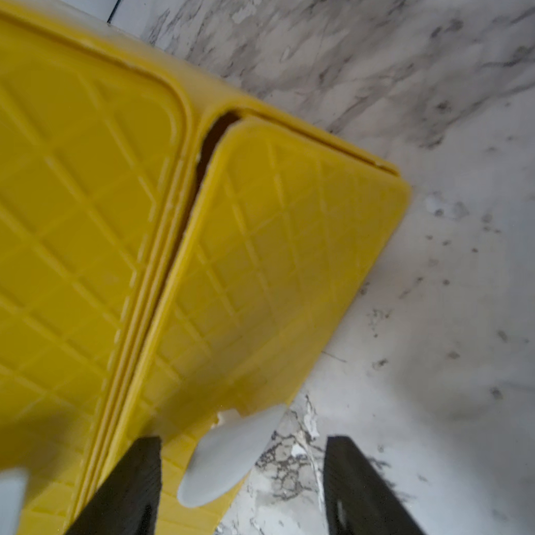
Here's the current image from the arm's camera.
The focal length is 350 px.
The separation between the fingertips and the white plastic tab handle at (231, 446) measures 1.8 centimeters.
